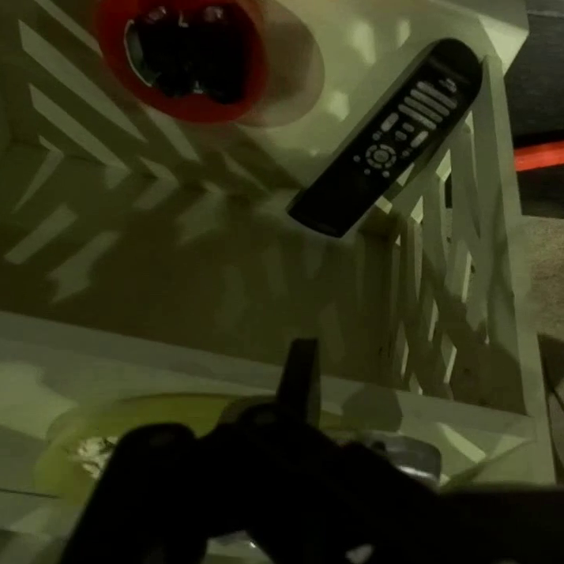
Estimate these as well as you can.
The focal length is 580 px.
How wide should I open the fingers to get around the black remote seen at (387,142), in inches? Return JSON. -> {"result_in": 2}
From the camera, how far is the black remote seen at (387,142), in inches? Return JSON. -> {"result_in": 19}
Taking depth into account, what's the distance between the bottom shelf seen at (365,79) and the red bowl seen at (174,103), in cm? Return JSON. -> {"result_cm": 15}
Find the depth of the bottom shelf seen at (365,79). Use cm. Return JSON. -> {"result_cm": 47}
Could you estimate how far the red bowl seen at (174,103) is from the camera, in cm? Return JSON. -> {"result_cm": 44}
